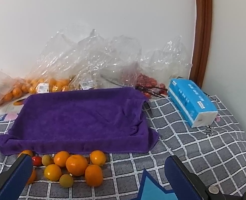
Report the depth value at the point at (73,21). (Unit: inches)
About 19.5 inches.

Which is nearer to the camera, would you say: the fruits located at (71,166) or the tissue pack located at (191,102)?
The fruits.

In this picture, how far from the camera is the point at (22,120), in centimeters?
Somewhere near 35.3 centimeters.

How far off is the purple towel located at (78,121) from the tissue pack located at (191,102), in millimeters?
Just about 302 millimeters.

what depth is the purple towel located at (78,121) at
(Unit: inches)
15.5 inches, roughly.

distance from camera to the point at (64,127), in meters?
Depth: 0.374 meters.

